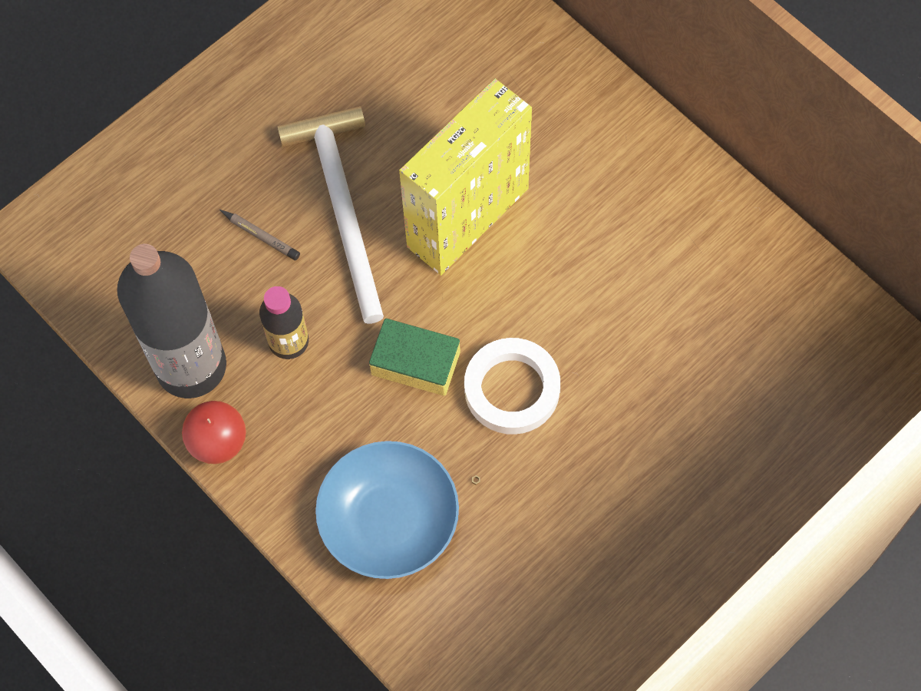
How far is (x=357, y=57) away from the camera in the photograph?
2.287 m

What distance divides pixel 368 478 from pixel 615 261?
0.416 meters

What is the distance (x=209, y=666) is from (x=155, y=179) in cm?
95.6

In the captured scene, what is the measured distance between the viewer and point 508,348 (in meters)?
2.101

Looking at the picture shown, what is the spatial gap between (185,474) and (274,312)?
1006 mm

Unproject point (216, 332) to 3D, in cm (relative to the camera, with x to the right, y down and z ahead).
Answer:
(-28.8, -1.5, 204.7)

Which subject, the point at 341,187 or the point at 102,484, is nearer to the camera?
the point at 341,187

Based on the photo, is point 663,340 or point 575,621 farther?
point 663,340

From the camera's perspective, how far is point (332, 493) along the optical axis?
203.7 cm

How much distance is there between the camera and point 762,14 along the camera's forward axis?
1951mm

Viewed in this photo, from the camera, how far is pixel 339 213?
2.175 meters

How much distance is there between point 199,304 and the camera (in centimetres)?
193.1

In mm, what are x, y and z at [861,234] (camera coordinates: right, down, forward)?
(490, -136, 2120)

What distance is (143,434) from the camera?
298.5 centimetres

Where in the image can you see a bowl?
(387,510)

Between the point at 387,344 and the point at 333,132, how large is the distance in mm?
316

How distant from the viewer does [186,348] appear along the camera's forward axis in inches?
77.68

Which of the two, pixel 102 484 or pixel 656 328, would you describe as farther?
pixel 102 484
